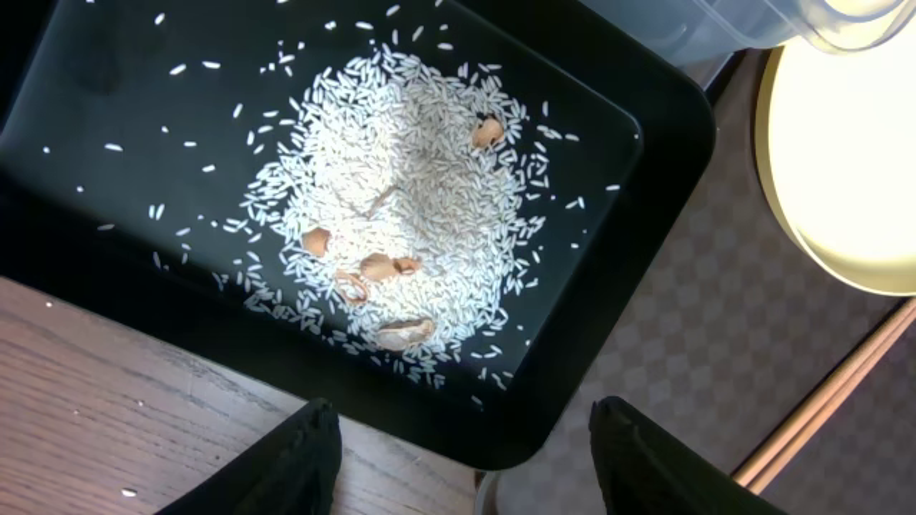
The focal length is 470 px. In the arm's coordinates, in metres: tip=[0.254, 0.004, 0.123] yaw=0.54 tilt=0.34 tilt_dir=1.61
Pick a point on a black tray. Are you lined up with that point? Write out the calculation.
Black tray: at (90, 95)
Where the gripper would land: (415, 287)
Gap right in the image: about -0.132 m
Gap up in the image: about 0.083 m
Image right, in the arm's axes = (cos(yaw), sin(yaw)) = (cos(0.54), sin(0.54)) = (0.858, 0.514)
Image up, in the arm's axes = (-sin(yaw), cos(yaw)) = (-0.514, 0.858)
Move = gap right * image right + gap up * image up = -0.132 * (0.858, 0.514) + 0.083 * (-0.514, 0.858) = (-0.156, 0.003) m
Goal = tip + move = (0.254, 0.004) + (-0.156, 0.003) = (0.098, 0.007) m
Distance to move = sqrt((-0.156)^2 + 0.003^2) = 0.156 m
Lined up (within 0.02 m)? 0.156 >= 0.02, so no
